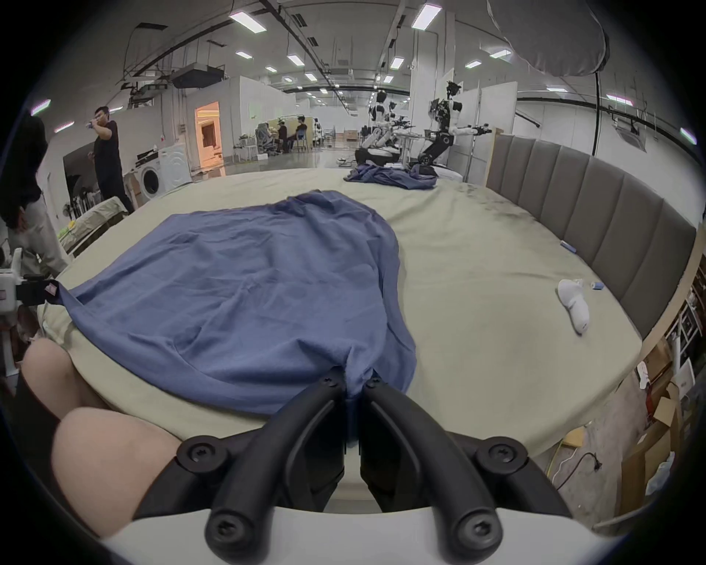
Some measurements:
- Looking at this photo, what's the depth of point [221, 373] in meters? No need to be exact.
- Approx. 0.15 m
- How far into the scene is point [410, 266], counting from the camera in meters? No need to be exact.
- Approx. 0.31 m
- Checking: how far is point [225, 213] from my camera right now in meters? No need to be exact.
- Approx. 0.46 m
